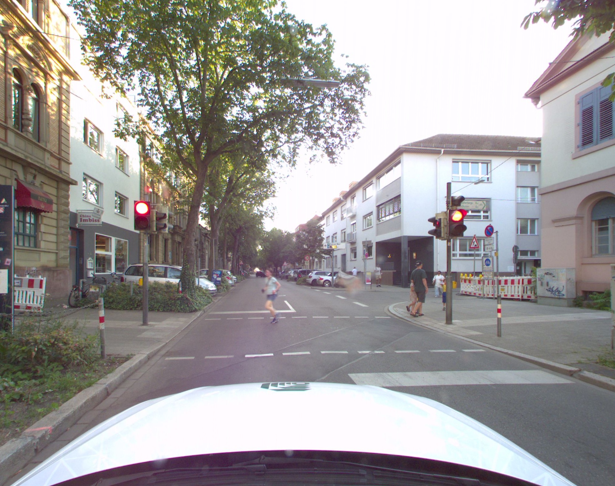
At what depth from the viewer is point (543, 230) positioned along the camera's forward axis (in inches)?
515

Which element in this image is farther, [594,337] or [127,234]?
[127,234]

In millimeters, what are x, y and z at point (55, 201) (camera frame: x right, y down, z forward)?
(-10595, -1715, 11717)

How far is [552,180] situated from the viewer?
42.4ft

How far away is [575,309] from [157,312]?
13.7 meters

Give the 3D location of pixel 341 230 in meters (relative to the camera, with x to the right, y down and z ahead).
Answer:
(4.34, -1.50, 41.10)

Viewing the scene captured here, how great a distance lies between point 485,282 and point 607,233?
5.43 m

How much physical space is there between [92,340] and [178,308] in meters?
5.78

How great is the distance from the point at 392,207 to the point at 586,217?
15103mm

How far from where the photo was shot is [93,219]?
44.0ft

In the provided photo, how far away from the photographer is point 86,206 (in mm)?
14125

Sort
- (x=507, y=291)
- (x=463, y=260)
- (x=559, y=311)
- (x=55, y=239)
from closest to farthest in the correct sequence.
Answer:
(x=559, y=311)
(x=55, y=239)
(x=507, y=291)
(x=463, y=260)

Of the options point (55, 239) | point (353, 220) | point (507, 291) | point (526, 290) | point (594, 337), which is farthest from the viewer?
point (353, 220)

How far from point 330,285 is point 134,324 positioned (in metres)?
22.3

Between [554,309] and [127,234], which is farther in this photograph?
[127,234]

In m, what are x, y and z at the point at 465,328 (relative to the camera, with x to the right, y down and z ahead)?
(4.02, 2.18, 7.89)

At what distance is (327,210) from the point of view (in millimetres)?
47264

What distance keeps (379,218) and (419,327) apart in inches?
861

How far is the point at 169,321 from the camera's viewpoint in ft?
26.1

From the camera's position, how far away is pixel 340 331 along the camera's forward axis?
23.2 ft

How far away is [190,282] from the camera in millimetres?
10988

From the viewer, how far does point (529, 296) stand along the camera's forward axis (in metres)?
13.7

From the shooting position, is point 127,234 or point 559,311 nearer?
point 559,311
